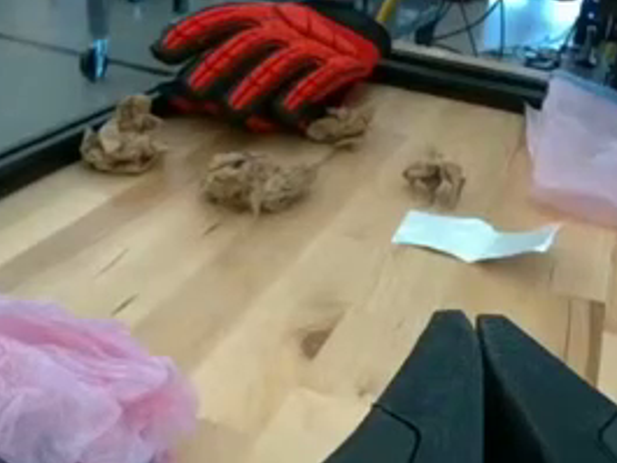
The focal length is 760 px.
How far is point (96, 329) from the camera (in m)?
0.27
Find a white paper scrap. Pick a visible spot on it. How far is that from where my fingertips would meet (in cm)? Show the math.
Where the fingertips would meet: pixel (485, 355), depth ≈ 11.0 cm
White paper scrap: pixel (452, 236), depth ≈ 45.2 cm
Ahead = object depth − fingertip depth = 45.2 − 11.0 = 34.2 cm
Right of the fingertips ≈ 1.2 cm
Down from the fingertips ≈ -1.2 cm
Distance = √(ahead² + right² + down²) = √(34.2² + 1.2² + (-1.2)²) = 34.2 cm
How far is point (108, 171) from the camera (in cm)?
47.4
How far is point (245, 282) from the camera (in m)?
0.38
